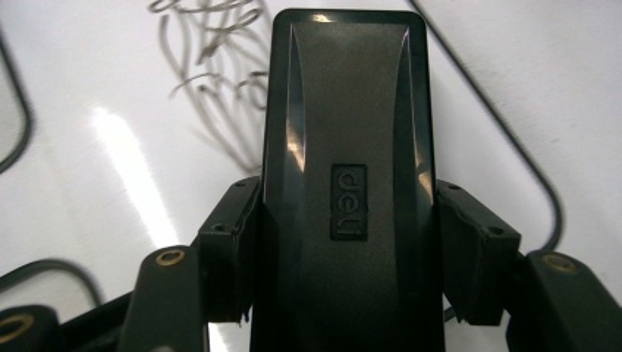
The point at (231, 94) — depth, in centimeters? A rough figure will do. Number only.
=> 13
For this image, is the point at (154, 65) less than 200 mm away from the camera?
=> yes
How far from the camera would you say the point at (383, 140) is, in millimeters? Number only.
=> 79
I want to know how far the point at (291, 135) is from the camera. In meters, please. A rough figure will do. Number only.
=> 0.08
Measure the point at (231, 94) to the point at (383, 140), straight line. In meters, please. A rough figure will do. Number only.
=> 0.07
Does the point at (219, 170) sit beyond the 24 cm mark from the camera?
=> no
